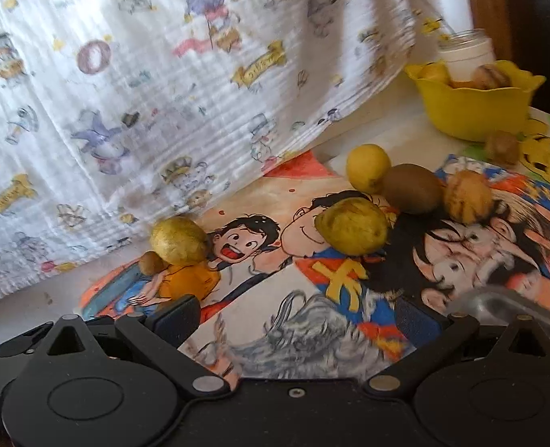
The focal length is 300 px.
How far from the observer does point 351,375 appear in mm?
181

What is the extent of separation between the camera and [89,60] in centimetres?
21.1

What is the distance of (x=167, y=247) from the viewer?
0.988ft

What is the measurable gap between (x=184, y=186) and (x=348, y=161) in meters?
0.18

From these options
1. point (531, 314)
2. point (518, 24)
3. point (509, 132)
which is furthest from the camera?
point (518, 24)

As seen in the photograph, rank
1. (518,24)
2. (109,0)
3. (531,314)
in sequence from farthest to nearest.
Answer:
(518,24) → (109,0) → (531,314)

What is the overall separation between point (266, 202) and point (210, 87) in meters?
0.16

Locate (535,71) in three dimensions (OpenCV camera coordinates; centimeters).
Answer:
(57.6, -34.8, 41.6)

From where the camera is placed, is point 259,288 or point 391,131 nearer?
point 259,288

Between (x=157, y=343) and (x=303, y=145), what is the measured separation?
1.094 feet

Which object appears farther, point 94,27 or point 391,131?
point 391,131

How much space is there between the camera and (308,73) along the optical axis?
0.33m

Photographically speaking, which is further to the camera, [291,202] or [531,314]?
[291,202]

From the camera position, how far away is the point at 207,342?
0.24m

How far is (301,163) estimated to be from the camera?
1.332ft

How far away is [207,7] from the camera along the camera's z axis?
235mm

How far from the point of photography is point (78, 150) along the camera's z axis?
0.24m

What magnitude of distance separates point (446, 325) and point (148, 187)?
0.29 meters

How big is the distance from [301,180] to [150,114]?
0.21 meters

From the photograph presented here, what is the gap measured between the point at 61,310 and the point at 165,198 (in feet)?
0.75

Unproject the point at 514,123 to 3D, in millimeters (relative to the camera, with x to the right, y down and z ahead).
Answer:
(317, -137, 291)

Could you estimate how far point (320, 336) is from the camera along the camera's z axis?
212 millimetres

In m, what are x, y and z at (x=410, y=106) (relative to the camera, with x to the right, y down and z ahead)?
(0.230, -0.202, 0.451)
